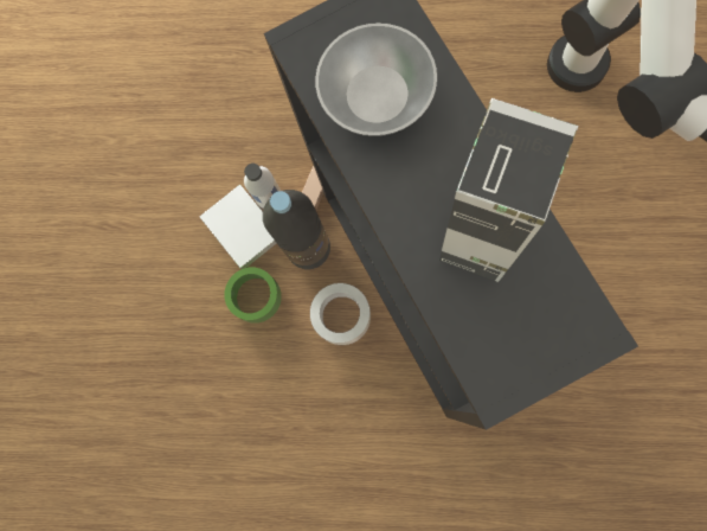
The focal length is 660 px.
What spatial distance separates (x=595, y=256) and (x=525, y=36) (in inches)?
18.82

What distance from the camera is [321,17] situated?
73.9 centimetres

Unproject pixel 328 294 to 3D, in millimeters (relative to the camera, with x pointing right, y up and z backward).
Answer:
(-47, -54, -1238)

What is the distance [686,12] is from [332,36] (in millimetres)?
520

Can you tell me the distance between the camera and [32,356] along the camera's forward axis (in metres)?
1.305

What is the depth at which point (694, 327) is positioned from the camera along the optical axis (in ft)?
4.016

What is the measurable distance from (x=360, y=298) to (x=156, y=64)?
68.2 cm

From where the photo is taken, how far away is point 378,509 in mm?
1200

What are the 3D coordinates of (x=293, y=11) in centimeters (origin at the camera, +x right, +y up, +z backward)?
(-13.0, 54.5, -141.8)

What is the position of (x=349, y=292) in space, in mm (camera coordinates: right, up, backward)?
(-7, -50, -1235)

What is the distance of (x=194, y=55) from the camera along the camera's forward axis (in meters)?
1.414

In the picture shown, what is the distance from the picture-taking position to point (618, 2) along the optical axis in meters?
1.063

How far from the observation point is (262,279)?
1.302 meters

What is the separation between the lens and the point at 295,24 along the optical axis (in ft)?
2.428

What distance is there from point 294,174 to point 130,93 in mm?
405

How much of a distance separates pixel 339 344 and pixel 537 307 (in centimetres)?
64.0

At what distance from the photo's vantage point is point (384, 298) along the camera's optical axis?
125.9cm

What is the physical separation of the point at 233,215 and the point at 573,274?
79.8cm
